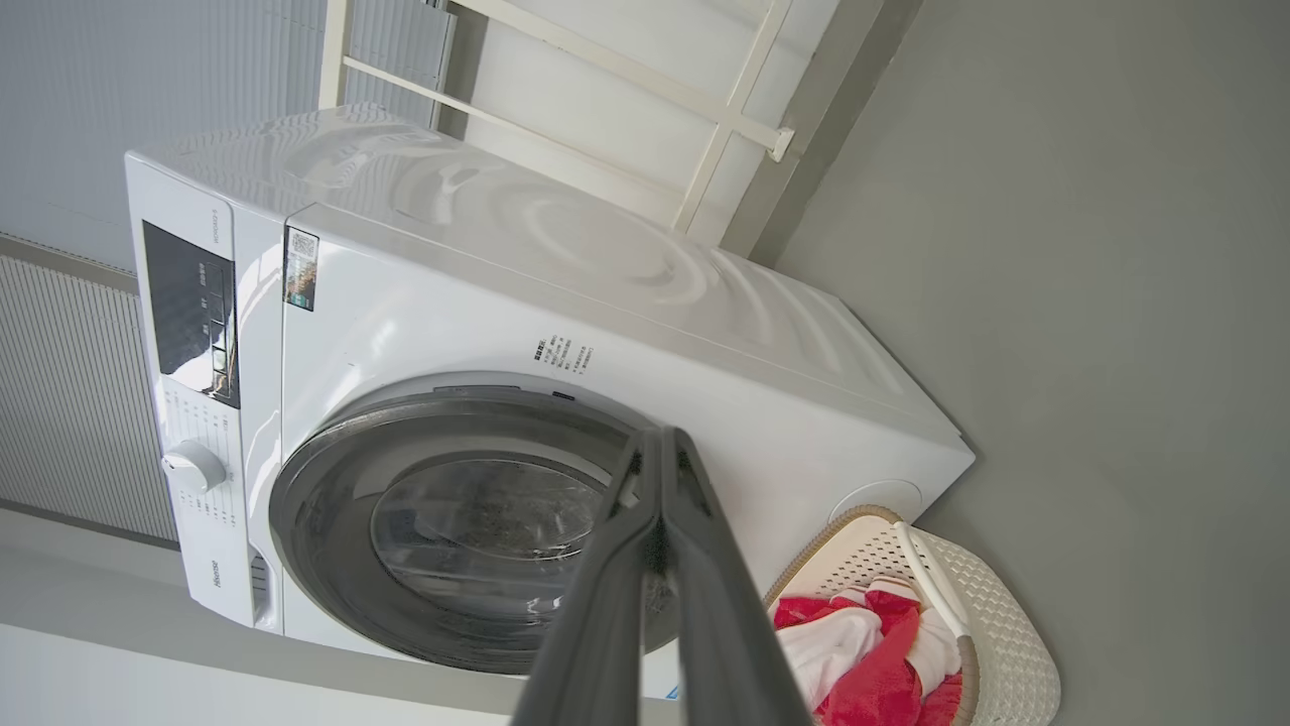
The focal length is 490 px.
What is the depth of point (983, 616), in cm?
39.0
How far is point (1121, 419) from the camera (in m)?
0.429
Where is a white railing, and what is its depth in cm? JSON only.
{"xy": [719, 109], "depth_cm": 124.2}
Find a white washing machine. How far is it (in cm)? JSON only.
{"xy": [431, 324], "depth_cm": 42.9}
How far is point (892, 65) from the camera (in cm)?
99.2
